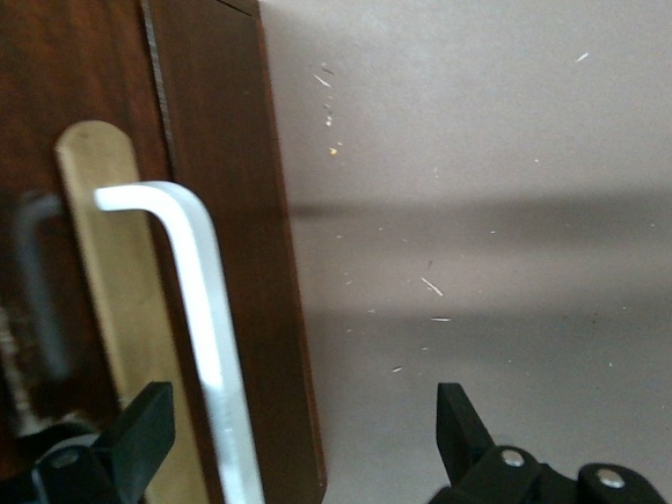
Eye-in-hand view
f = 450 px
Q: In the tool frame, what's the up/down move from the current aim to the handle at (176,207)?
A. up by 71 mm
B. down by 71 mm
A: A
Q: Need depth of the handle at (176,207) from the camera.
A. 81 mm
B. 225 mm
C. 49 mm
D. 135 mm
A: D
Q: Should you shift left or right to be lined up with the handle at (176,207)?
A. right
B. left
A: B
